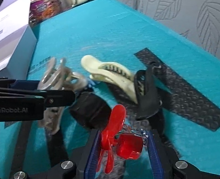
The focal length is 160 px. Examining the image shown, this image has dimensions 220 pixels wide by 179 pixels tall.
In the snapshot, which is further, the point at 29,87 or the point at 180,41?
the point at 180,41

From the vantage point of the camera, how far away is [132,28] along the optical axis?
0.307 m

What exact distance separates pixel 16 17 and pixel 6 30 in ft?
0.180

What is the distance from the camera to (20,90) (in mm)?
135

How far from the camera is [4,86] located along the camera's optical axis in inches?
6.99

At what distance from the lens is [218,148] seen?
4.49 inches

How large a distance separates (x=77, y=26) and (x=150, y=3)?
0.243 m

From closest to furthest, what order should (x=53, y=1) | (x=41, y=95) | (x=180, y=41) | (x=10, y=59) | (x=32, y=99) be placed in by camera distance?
(x=32, y=99) < (x=41, y=95) < (x=180, y=41) < (x=10, y=59) < (x=53, y=1)

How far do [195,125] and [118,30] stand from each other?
0.812ft

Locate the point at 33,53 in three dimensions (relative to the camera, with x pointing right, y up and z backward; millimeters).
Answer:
(-196, 90, -374)

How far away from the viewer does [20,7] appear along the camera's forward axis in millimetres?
445

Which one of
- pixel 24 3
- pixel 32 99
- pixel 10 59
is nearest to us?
pixel 32 99

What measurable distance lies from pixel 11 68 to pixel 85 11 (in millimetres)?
292

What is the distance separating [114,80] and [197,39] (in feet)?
0.897

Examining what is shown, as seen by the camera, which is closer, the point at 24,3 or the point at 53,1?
the point at 24,3

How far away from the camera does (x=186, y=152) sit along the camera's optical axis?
0.412ft

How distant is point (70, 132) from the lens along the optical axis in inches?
7.28

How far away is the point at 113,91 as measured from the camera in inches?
8.26

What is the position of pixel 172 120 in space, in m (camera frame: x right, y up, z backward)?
(0.063, -0.031, -0.154)

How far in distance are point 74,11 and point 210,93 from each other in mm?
472

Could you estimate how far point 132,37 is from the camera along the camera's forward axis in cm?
28.6

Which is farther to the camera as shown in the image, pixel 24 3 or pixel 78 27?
pixel 24 3

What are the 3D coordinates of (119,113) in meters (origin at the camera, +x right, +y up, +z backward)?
(0.006, -0.016, -0.107)
